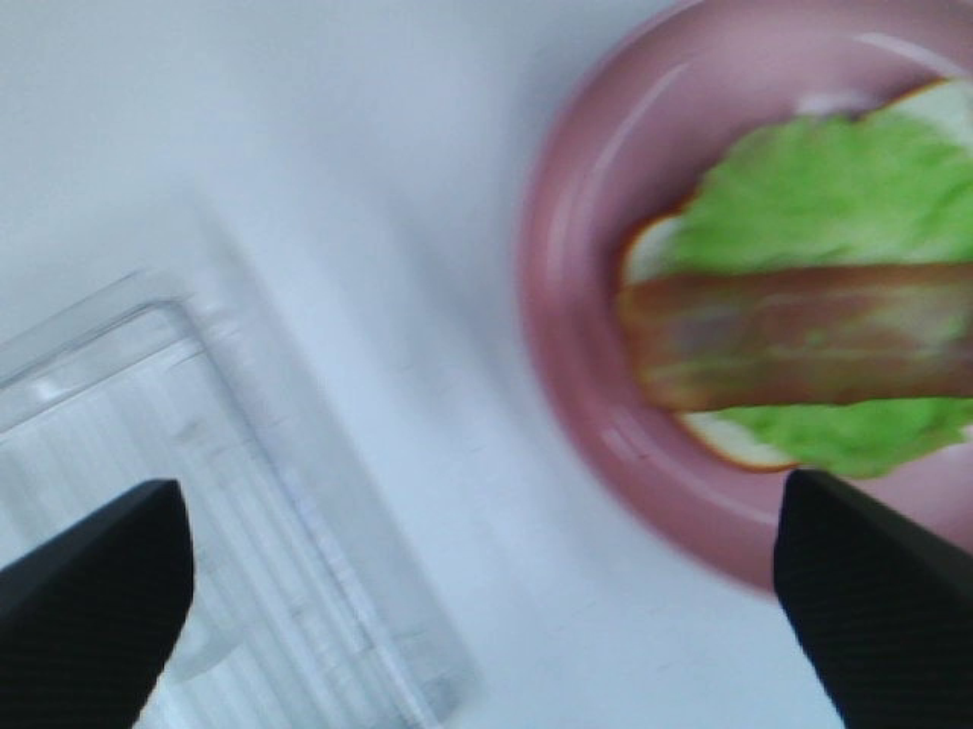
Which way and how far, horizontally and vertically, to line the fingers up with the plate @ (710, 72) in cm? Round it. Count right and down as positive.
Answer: +8, -6
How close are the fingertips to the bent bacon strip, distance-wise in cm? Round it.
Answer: 16
